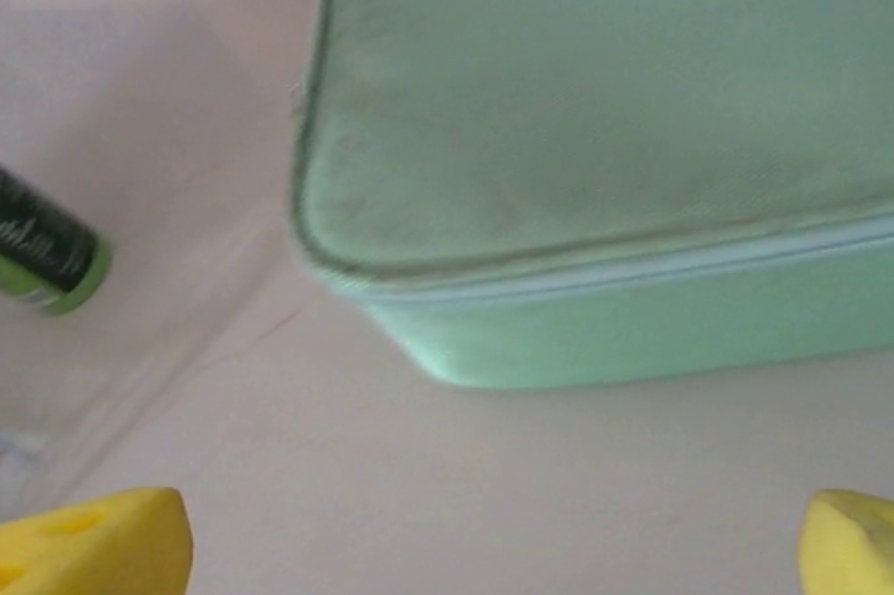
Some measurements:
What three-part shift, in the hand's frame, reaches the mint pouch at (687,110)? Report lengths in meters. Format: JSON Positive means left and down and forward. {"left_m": -0.052, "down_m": -0.025, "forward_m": 0.123}
